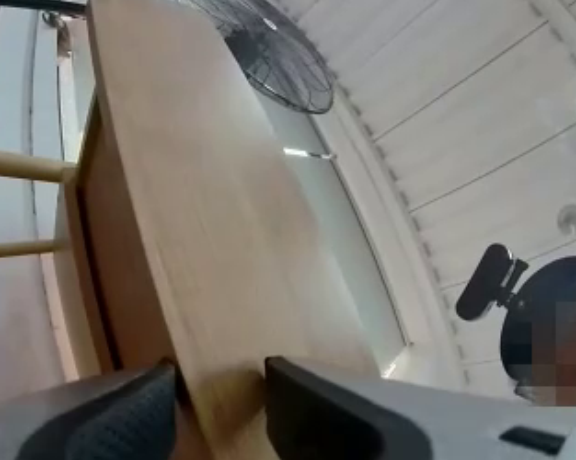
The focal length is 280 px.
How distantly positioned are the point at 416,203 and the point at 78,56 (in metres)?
2.724

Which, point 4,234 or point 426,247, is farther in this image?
point 426,247

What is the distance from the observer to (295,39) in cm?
108.7

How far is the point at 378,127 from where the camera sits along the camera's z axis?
2566 millimetres

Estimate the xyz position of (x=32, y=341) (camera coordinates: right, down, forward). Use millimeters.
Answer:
(-599, 286, 460)

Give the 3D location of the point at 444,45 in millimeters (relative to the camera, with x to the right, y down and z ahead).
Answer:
(1399, -1511, 2050)

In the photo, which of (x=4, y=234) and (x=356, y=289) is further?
(x=356, y=289)

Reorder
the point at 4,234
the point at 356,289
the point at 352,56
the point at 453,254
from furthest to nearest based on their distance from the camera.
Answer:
1. the point at 352,56
2. the point at 453,254
3. the point at 356,289
4. the point at 4,234

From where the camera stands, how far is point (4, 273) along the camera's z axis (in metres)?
0.457

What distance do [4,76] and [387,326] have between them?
2682mm

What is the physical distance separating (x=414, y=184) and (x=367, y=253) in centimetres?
75.9

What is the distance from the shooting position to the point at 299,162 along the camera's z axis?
210.2cm

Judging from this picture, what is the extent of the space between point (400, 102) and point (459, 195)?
3.116 feet

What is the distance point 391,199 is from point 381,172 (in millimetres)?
251

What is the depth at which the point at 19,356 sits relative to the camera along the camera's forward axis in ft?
1.396

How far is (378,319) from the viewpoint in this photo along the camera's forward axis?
6.789 ft

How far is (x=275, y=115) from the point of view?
85.28 inches

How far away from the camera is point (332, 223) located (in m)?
2.091

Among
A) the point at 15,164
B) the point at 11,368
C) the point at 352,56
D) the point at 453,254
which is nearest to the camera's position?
the point at 15,164

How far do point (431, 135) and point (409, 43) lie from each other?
0.854 m

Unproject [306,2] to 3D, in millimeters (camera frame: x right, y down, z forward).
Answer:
(354, -2613, 2740)

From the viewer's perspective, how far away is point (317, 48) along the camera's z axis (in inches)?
109.89
